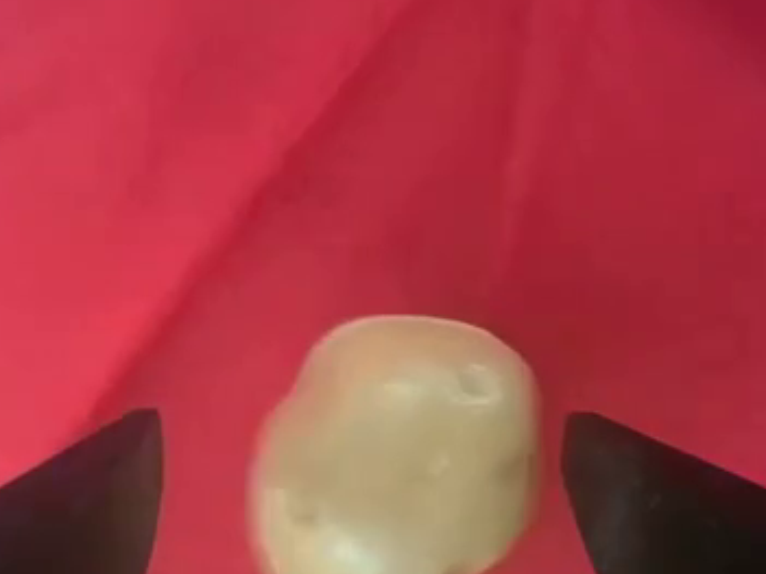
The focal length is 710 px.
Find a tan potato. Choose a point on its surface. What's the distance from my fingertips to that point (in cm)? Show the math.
Where the fingertips would meet: pixel (379, 441), depth: about 10.9 cm
Tan potato: pixel (393, 474), depth: about 10.5 cm
Ahead = object depth - fingertip depth = 10.5 - 10.9 = -0.4 cm
Right of the fingertips: about 0.2 cm
Down from the fingertips: about 0.4 cm
Total distance = sqrt(ahead^2 + right^2 + down^2) = sqrt((-0.4)^2 + 0.2^2 + 0.4^2) = 0.6 cm
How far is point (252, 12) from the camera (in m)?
0.128
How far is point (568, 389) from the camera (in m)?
0.128
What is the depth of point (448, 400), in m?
0.103
